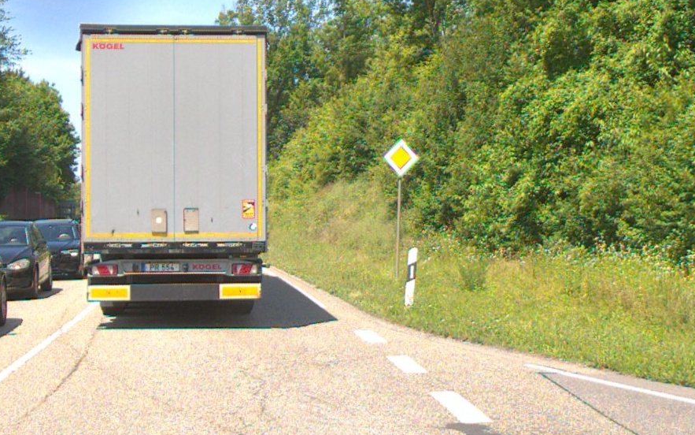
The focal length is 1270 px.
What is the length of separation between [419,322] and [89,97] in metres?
5.42

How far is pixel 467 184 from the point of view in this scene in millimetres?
34209

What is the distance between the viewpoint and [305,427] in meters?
9.70

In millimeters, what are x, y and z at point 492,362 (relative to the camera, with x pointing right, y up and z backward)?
(1591, -1519, -14123)

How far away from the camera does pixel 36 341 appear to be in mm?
15968

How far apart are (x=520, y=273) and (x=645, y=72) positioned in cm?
555

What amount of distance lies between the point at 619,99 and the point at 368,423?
19164mm

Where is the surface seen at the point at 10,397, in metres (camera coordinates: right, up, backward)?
(-2.95, -1.50, -11.01)

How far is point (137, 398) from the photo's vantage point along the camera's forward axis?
11103mm

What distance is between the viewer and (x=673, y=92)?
2605 centimetres

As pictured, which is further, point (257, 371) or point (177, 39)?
point (177, 39)

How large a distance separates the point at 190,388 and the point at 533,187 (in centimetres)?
1798

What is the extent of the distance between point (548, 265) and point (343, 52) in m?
50.4

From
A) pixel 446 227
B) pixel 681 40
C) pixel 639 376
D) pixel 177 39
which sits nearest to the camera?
pixel 639 376

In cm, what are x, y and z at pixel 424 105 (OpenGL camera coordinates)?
(260, 359, -4322)

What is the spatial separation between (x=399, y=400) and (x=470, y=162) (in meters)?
22.2

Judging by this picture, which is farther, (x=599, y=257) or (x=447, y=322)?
(x=599, y=257)

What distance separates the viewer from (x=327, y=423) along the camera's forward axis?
32.5 feet

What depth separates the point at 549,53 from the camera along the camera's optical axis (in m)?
29.2

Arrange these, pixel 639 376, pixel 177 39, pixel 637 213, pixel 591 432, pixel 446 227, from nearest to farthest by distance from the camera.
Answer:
pixel 591 432
pixel 639 376
pixel 177 39
pixel 637 213
pixel 446 227

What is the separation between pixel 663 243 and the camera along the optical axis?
2359 centimetres

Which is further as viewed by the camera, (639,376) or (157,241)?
(157,241)

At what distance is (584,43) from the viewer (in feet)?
97.0
